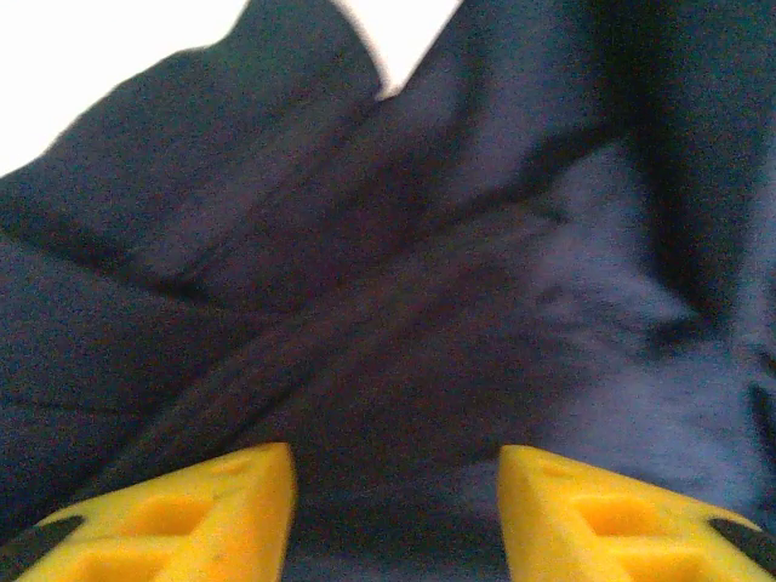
<question>In image space from the wrist cam, does the gripper go up or down toward the white tag at (397, 30)?</question>
<answer>Up</answer>
<question>After a 2 cm push forward along its pointing axis, is the end effector still shy of the white tag at (397, 30)? True or false?</question>
<answer>True</answer>
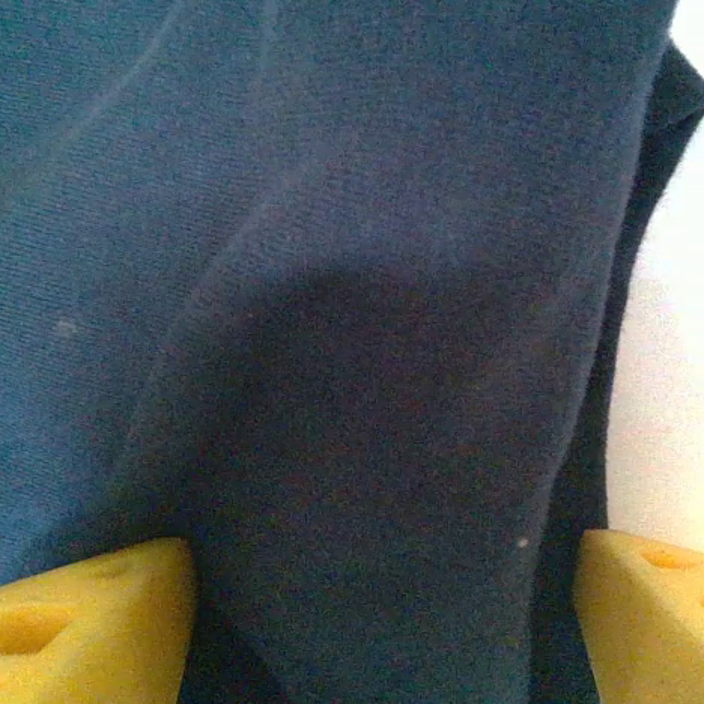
<question>In image space from the wrist cam, does the gripper go up or down toward the navy cloth at (143, 316)?</question>
<answer>Up</answer>
